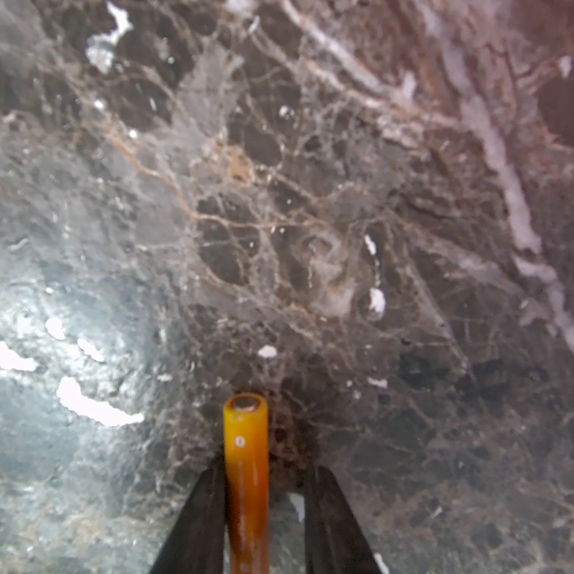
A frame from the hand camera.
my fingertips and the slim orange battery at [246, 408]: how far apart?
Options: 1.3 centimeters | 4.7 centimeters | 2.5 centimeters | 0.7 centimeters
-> 2.5 centimeters
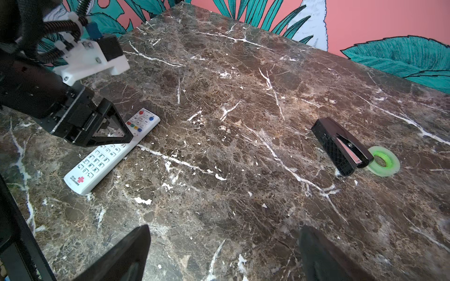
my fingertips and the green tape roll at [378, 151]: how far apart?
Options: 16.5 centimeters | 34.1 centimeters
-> 34.1 centimeters
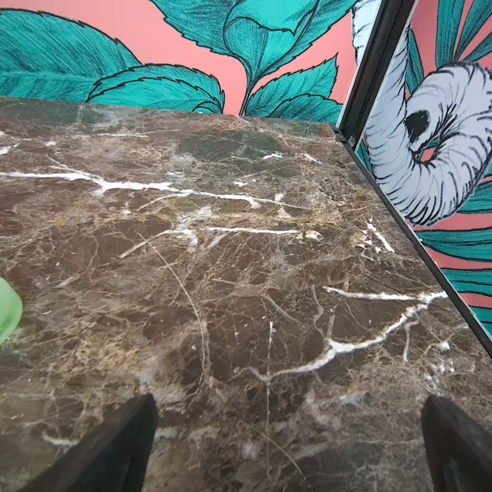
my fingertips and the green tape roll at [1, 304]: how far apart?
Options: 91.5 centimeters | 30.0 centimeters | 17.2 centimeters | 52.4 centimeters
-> 17.2 centimeters
